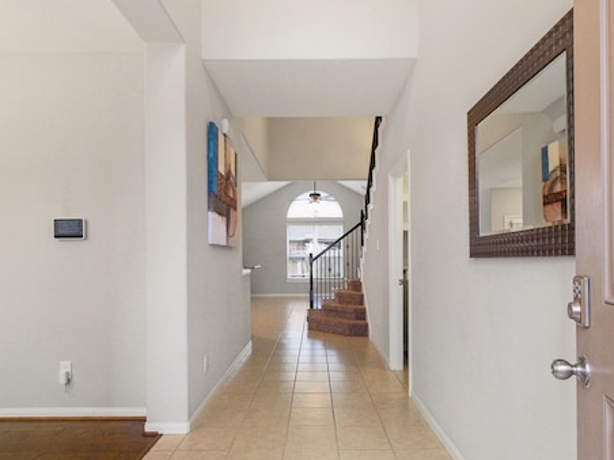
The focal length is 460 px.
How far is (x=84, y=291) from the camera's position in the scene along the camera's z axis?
3.16 m

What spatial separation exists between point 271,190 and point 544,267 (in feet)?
36.5

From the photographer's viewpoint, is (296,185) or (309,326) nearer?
(309,326)

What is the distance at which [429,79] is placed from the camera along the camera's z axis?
9.64 feet

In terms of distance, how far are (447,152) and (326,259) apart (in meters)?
9.24

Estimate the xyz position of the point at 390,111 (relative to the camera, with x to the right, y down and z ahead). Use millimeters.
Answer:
(793, -1113, 4352)

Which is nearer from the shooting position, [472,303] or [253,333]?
[472,303]

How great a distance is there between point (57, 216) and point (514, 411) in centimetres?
300

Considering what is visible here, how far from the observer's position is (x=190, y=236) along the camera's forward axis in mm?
2932

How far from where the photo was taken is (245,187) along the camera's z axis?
10.4 meters

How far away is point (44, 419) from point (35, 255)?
113 centimetres

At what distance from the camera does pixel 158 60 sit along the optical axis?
288cm

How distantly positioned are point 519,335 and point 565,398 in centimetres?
32

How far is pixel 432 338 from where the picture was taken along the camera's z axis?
2.86 metres

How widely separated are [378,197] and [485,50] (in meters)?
3.31

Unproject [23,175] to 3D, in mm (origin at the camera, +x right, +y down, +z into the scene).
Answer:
(-1942, -369, 3176)

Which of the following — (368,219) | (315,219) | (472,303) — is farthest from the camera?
(315,219)

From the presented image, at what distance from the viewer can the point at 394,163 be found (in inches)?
165

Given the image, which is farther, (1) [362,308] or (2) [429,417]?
(1) [362,308]

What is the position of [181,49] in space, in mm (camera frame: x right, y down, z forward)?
(-779, -1118, 2891)

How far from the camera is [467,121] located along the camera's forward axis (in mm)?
2218

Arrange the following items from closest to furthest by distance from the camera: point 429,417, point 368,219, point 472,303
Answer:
1. point 472,303
2. point 429,417
3. point 368,219

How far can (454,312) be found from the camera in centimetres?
242
